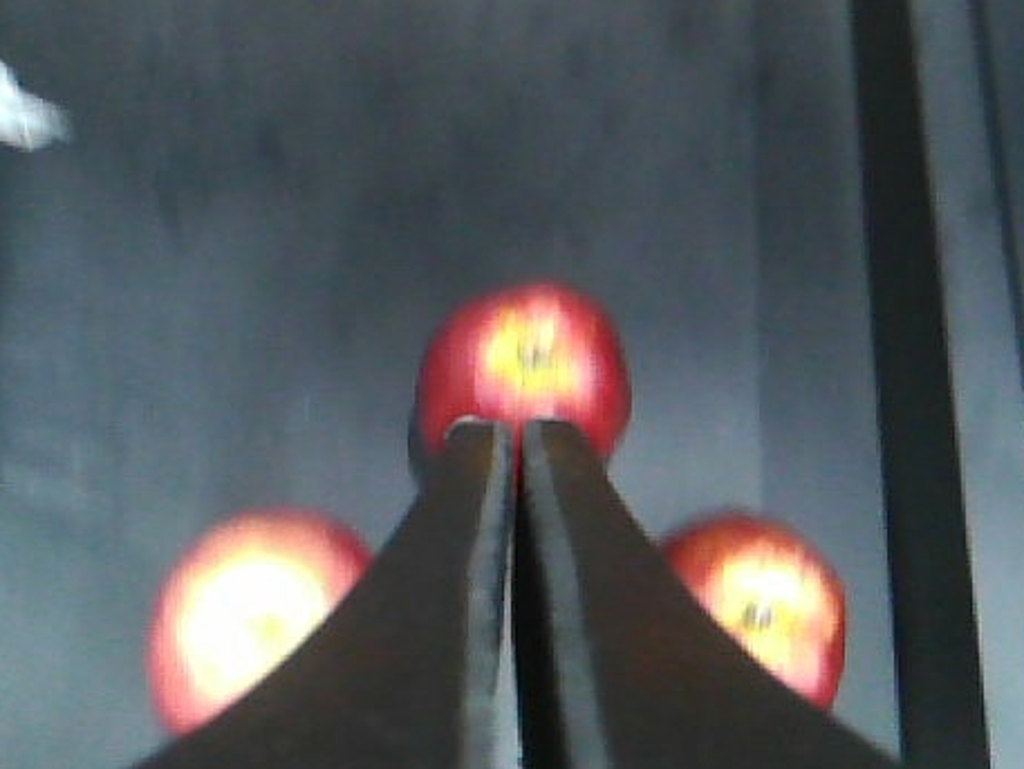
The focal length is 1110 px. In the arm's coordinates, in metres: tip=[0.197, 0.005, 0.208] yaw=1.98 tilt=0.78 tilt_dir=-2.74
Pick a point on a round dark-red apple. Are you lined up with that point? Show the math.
Round dark-red apple: at (523, 350)
Spot straight below the gripper: (493, 645)
Gap right in the picture ≈ 0.007 m
Gap up in the picture ≈ 0.085 m
Picture right, in the arm's axes = (cos(yaw), sin(yaw)) = (cos(1.98), sin(1.98)) = (-0.398, 0.917)
Picture up, in the arm's axes = (-sin(yaw), cos(yaw)) = (-0.917, -0.398)
Move = gap right × picture right + gap up × picture up = 0.007 × (-0.398, 0.917) + 0.085 × (-0.917, -0.398) = (-0.081, -0.027) m
Target = tip + move = (0.197, 0.005) + (-0.081, -0.027) = (0.116, -0.022) m
Length of the move = √((-0.081)² + (-0.027)²) = 0.085 m
Lined up (within 0.02 m)? 0.085 ≥ 0.02, so no
